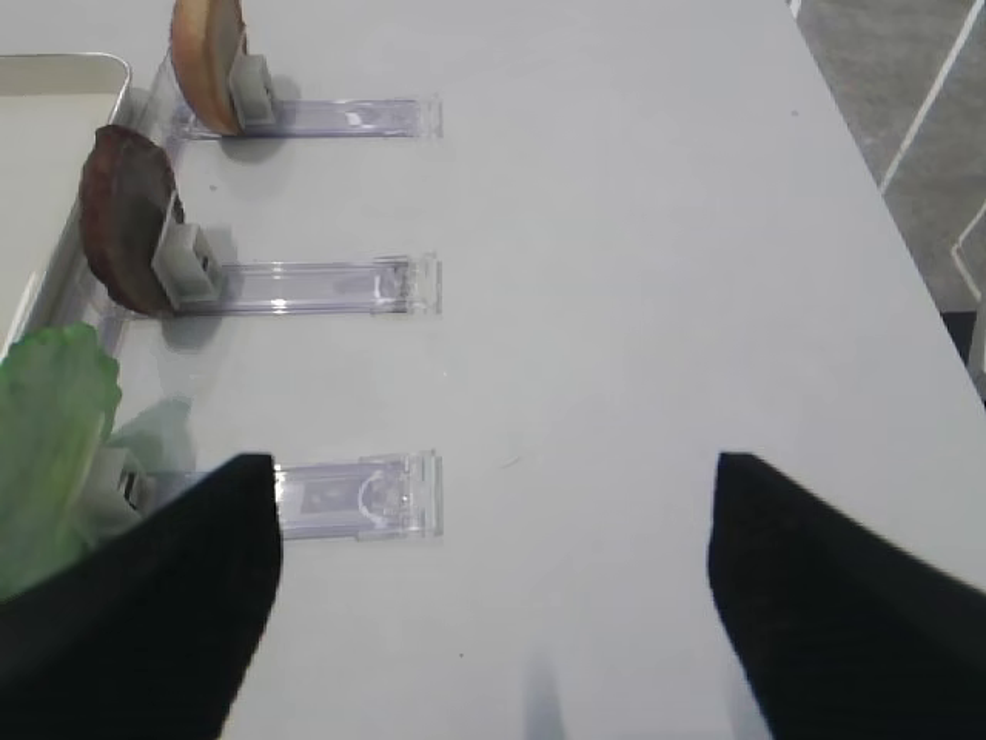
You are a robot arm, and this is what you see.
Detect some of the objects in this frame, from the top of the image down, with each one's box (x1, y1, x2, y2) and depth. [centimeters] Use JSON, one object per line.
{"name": "clear plastic holder", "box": [139, 51, 444, 159], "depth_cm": 50.3}
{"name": "white tray", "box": [0, 54, 131, 356], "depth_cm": 50.9}
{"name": "brown toy patty", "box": [79, 125, 176, 316], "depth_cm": 34.9}
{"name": "clear plastic holder", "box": [151, 194, 441, 316], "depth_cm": 38.7}
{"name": "green toy lettuce", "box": [0, 324, 122, 600], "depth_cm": 28.8}
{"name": "clear plastic holder", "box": [146, 450, 442, 540], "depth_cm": 34.3}

